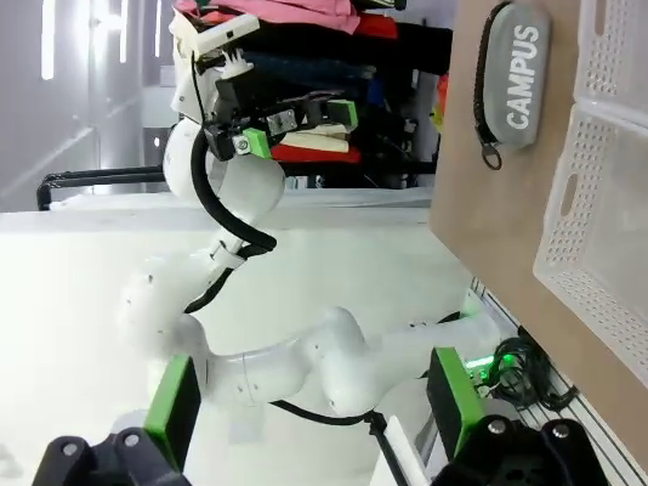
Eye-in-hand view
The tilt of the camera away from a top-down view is 78°.
